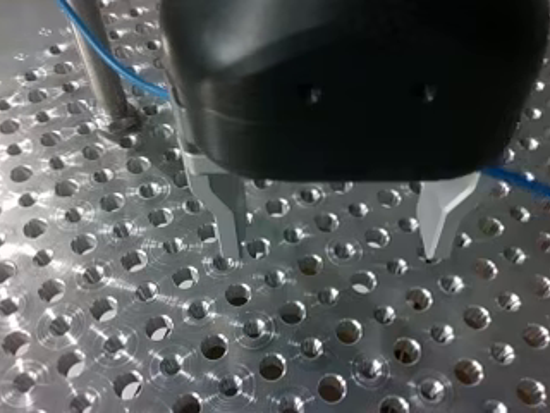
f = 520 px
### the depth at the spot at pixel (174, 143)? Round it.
22 cm.

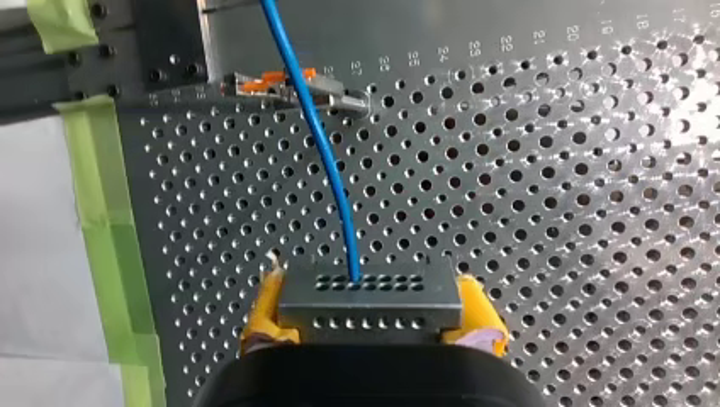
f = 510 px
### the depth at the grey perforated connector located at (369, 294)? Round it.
11 cm.

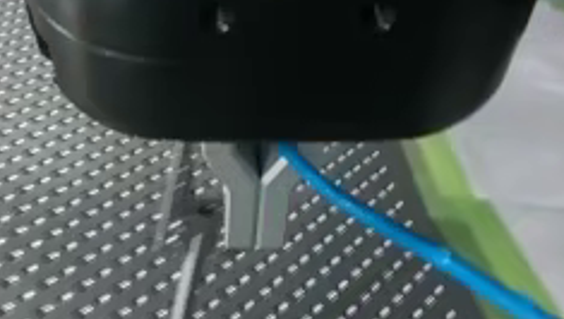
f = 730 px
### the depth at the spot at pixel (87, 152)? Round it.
48 cm.

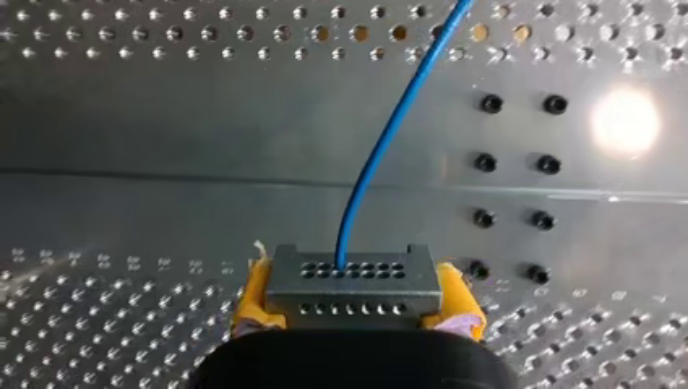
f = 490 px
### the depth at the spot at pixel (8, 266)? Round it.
32 cm.

